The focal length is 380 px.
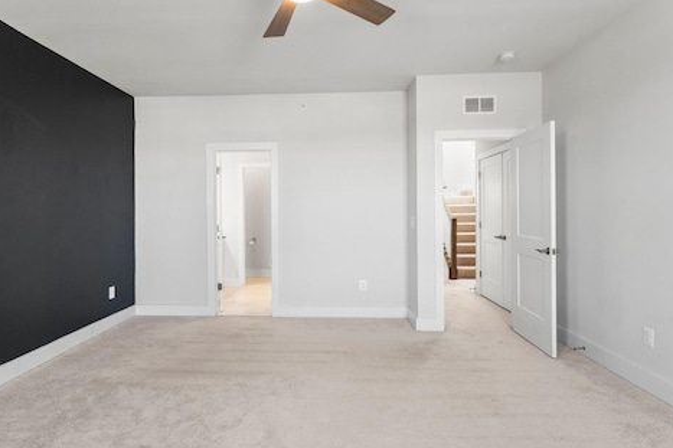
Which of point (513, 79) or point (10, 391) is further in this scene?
point (513, 79)

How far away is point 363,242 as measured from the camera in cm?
440

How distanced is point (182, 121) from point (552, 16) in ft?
12.4

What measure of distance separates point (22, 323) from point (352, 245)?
3.10 meters

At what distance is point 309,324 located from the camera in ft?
13.4

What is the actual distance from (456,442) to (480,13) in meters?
2.78

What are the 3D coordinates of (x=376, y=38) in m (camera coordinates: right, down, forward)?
(0.32, -1.50, 3.09)

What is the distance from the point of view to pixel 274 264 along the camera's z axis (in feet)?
14.3

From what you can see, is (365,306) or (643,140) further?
(365,306)

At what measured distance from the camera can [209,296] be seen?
441cm

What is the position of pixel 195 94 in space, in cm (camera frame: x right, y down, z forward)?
(-167, -152, 436)

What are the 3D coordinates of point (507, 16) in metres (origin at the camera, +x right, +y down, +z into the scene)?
(1.23, -1.50, 2.81)

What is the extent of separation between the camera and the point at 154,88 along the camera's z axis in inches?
163

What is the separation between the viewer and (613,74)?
2951 millimetres

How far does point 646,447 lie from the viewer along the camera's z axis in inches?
78.0

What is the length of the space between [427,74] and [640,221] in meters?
2.25

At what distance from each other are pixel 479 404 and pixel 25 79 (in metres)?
4.07

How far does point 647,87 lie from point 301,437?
3118 mm

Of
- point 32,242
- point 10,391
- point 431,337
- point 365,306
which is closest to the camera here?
point 10,391

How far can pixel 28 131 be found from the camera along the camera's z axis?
288 cm

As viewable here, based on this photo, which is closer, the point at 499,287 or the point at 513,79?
the point at 513,79

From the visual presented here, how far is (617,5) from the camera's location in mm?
2698

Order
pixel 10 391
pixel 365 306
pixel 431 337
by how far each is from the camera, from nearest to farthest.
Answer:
pixel 10 391, pixel 431 337, pixel 365 306
